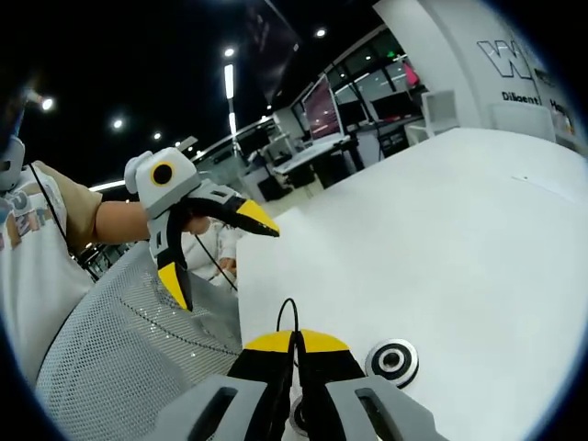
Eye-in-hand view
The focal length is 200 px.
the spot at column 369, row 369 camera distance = 11.1 centimeters
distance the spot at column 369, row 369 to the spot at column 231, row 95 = 352.6 centimeters
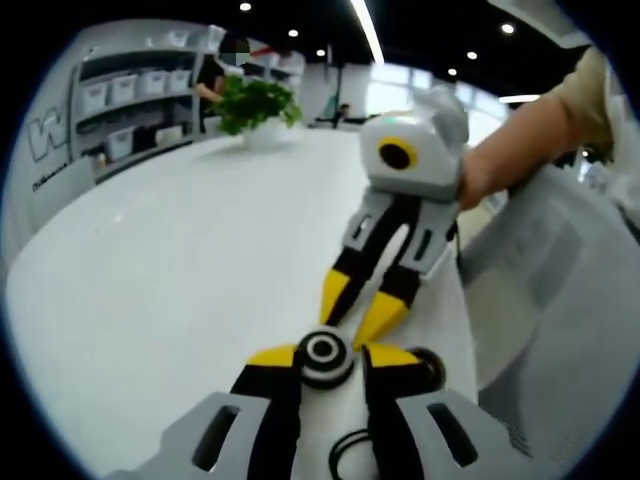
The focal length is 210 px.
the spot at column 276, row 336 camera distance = 14.9 centimeters
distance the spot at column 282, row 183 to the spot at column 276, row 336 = 33.1 centimeters
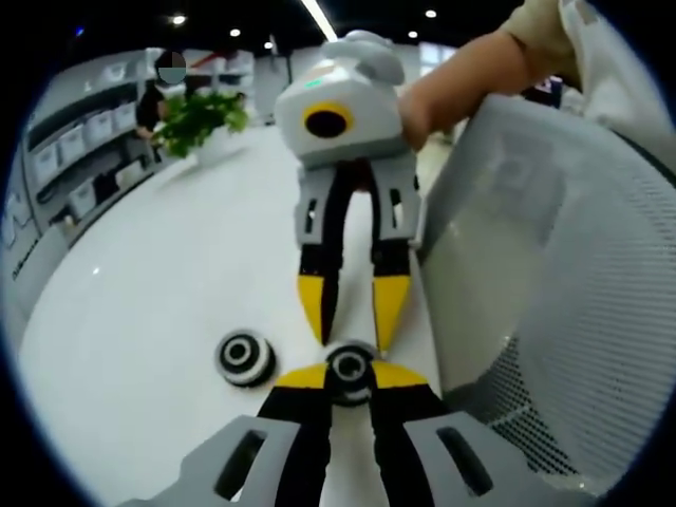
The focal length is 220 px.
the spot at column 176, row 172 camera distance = 70.3 centimeters
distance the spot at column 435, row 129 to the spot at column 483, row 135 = 5.3 centimeters
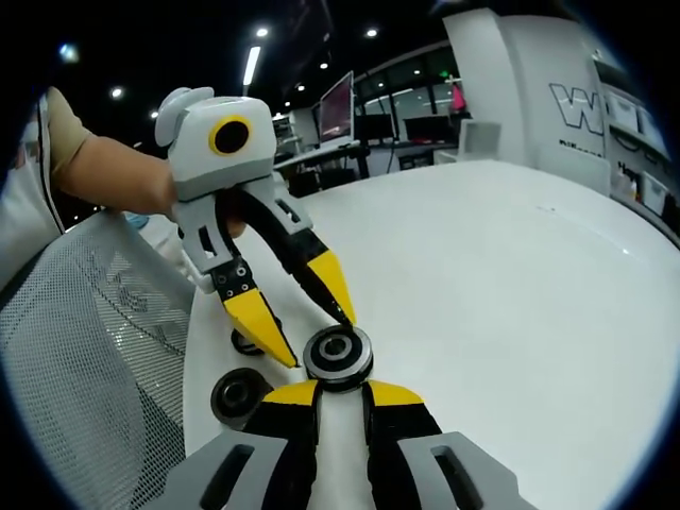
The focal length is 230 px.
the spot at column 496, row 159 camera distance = 140.7 centimeters
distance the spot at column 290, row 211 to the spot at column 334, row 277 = 5.8 centimeters
